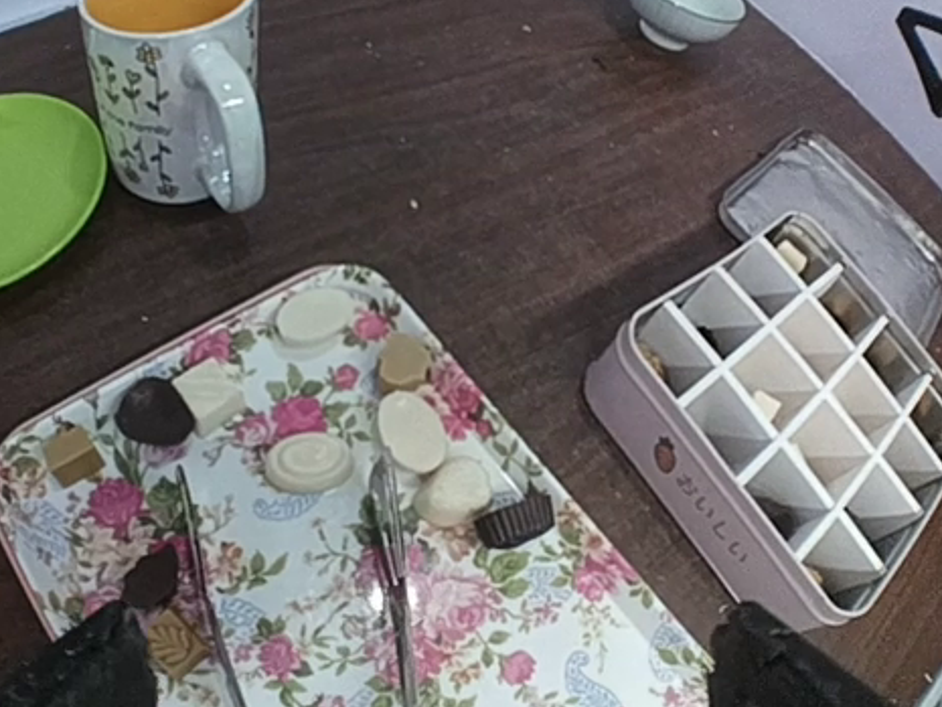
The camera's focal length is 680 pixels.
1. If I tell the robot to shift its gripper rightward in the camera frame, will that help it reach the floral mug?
No.
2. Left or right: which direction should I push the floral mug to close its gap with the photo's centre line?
Right.
